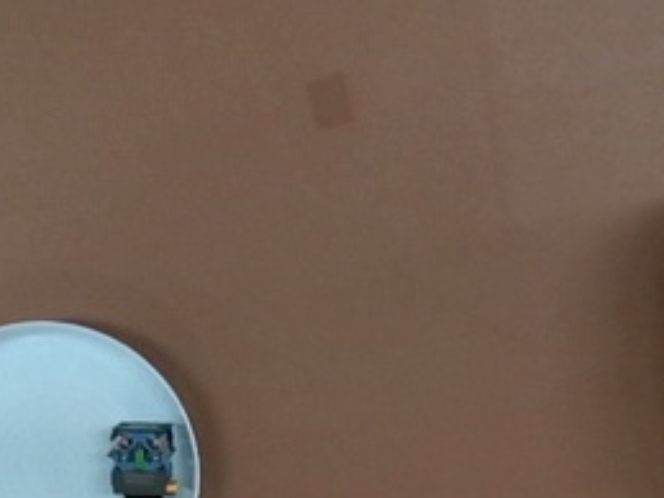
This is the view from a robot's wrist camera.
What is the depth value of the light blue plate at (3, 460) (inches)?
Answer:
24.0 in
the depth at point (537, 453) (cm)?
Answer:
60.8 cm
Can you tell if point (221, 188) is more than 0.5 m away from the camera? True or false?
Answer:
true
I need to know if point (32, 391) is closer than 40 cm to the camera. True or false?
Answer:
false
